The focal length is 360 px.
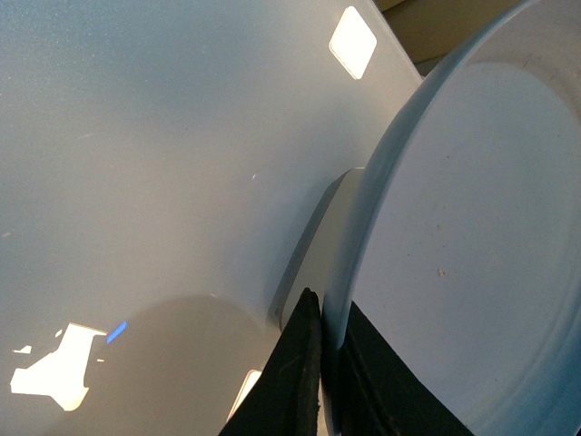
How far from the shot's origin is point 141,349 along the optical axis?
1.095ft

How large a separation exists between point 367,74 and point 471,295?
1.387 feet

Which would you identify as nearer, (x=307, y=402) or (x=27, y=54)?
(x=307, y=402)

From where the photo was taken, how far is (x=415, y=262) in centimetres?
12.9

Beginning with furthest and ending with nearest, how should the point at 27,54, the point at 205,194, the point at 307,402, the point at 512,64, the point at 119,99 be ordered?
the point at 205,194, the point at 119,99, the point at 27,54, the point at 512,64, the point at 307,402

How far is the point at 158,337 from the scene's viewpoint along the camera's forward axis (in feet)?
1.12

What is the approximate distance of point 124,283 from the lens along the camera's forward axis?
323mm

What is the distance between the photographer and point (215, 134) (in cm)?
36.9

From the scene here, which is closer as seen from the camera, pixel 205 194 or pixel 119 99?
pixel 119 99

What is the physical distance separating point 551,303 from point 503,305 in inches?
1.64

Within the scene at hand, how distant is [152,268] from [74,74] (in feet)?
0.57

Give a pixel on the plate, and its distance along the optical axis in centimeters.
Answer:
(472, 236), 14.3 centimeters

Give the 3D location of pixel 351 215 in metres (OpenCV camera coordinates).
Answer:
(0.015, -0.002, 0.088)

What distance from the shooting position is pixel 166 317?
13.66 inches

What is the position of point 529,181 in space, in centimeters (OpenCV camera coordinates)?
(10.4, -1.8, 15.5)

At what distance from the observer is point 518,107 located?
5.50 inches

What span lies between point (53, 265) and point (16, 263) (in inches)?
0.93

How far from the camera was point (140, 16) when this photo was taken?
316 mm
